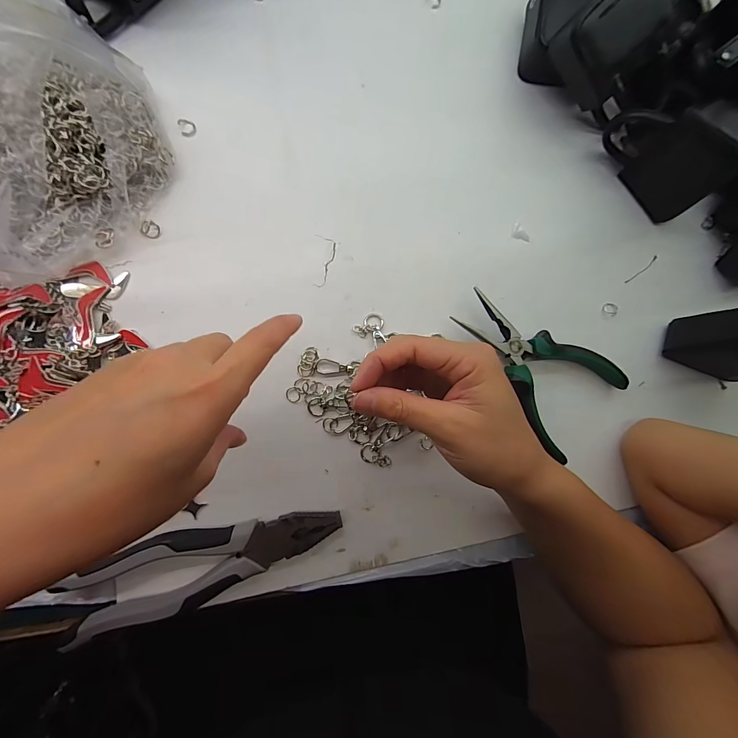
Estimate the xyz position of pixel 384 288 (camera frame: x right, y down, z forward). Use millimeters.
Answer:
(14, -68, 287)

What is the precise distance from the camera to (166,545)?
9.33 inches

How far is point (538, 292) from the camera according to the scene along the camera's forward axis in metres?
0.309

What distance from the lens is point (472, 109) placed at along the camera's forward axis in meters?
0.307

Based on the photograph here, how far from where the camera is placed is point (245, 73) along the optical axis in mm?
287

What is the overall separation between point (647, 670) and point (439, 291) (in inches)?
11.93

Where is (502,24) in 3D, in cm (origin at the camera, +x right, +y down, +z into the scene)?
(12.1, -31.0, 30.8)

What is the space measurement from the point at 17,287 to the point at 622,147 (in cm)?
51.9

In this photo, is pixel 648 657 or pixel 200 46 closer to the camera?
pixel 648 657

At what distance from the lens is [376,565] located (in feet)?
0.878

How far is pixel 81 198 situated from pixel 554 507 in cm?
38.2

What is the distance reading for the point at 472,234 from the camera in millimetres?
298

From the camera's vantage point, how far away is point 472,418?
7.16 inches

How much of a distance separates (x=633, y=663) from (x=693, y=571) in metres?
0.081

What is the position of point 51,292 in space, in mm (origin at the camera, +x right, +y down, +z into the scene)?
(-235, -56, 252)

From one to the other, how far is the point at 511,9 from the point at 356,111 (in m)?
0.170

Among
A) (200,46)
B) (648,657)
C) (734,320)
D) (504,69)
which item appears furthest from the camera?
(504,69)

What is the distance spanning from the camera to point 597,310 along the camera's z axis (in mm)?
309

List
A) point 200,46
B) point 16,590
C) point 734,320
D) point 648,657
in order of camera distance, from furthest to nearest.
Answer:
point 200,46, point 734,320, point 648,657, point 16,590

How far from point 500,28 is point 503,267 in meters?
0.218

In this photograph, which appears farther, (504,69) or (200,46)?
(504,69)

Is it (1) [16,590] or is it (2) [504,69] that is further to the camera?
(2) [504,69]

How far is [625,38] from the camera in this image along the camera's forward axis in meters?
0.257
